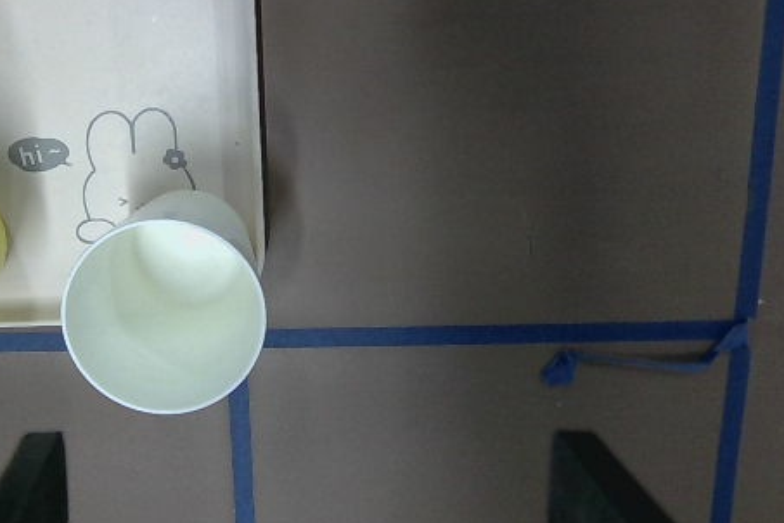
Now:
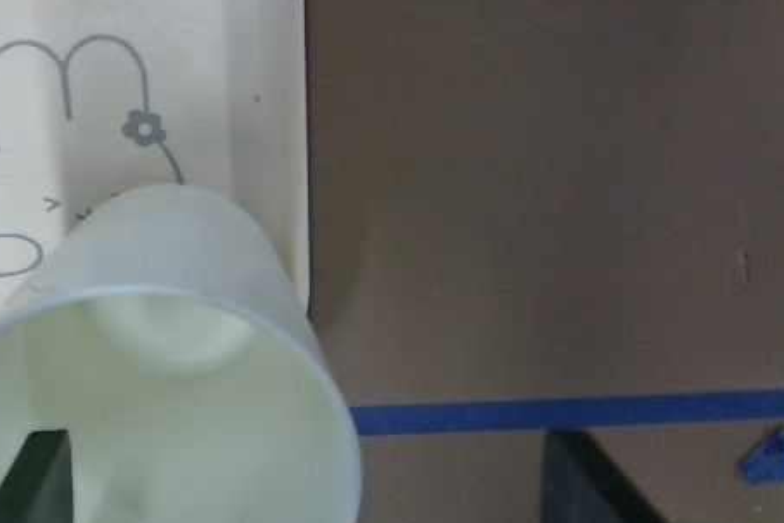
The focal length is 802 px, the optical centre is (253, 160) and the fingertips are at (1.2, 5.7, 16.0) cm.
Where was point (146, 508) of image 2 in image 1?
[172, 356]
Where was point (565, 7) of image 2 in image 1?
[407, 95]
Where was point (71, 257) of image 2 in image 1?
[133, 221]
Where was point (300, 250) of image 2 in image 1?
[259, 229]
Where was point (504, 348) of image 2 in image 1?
[385, 294]
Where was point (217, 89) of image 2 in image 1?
[215, 138]
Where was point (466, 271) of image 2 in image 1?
[360, 248]
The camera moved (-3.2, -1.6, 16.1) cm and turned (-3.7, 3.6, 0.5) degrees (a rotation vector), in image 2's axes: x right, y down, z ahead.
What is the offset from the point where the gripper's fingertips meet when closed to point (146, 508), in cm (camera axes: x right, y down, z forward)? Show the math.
In image 1: (172, 356)
Lens distortion: small
Corrected for the turn = (172, 356) rotated by (3.7, -3.6, -0.5) degrees = (124, 304)
Shift in y = 304 - 508 = -204 px
Pixels from centre = 304 - 160 = 144 px
Depth = (focal length × move down - pixels from centre × move ahead) / shift = (802 × (-1.6) - 144 × 16.1) / (-204) = (-1283.2 - 2318.4) / (-204) = -3601.6 / (-204) = 17.7 cm
Right of the camera = (x - centre x) × depth / focal length = (146 - 253) × 17.7 / 802 = -2.4 cm
Down from the camera = (y - centre y) × depth / focal length = (508 - 160) × 17.7 / 802 = 7.7 cm
Offset = (right, down, depth) - fingertips = (-2.4, 7.7, 17.7) - (1.2, 5.7, 16.0) = (-3.6, 2.0, 1.7) cm
Is that point where the fingertips would close? no
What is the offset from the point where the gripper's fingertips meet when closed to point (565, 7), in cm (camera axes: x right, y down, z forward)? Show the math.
In image 1: (407, 95)
Lens distortion: small
Corrected for the turn = (407, 95) rotated by (3.7, -3.6, -0.5) degrees = (355, 42)
Shift in x = 355 - 565 = -210 px
Pixels from centre = 355 - 253 = 102 px
Depth = (focal length × move right - pixels from centre × move ahead) / shift = (802 × (-3.2) - 102 × 16.1) / (-210) = (-2566.4 - 1642.2) / (-210) = -4208.6 / (-210) = 20.0 cm
Right of the camera = (x - centre x) × depth / focal length = (565 - 253) × 20.0 / 802 = 7.8 cm
Down from the camera = (y - centre y) × depth / focal length = (7 - 160) × 20.0 / 802 = -3.8 cm
Offset = (right, down, depth) - fingertips = (7.8, -3.8, 20.0) - (1.2, 5.7, 16.0) = (6.6, -9.5, 4.0) cm
Is that point where the fingertips would close? no
